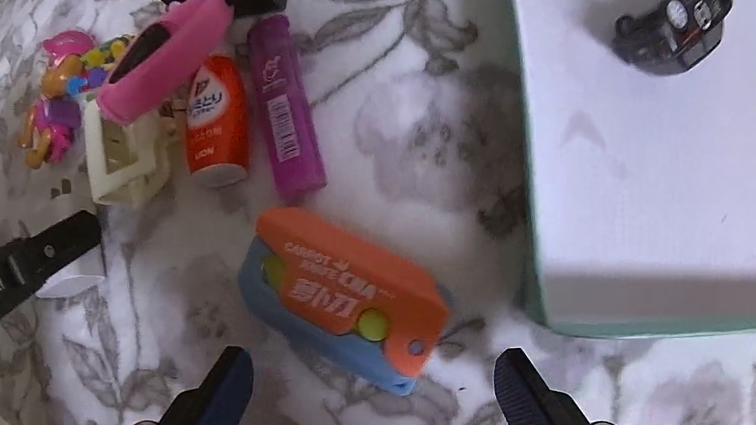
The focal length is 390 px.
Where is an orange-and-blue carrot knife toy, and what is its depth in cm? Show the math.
Pixel: (344, 295)
Edge pixels: (248, 249), (436, 345)
Apparent size = √((436 - 248)² + (345 - 249)²) = 211 px
Actual size ≈ 6.8 cm
Depth = focal length · actual size / apparent size = 390 · 6.8 / 211 = 12.6 cm
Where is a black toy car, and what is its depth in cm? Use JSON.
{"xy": [673, 25], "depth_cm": 8.8}
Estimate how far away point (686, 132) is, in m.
0.12
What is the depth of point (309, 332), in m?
0.12
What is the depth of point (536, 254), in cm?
10.0
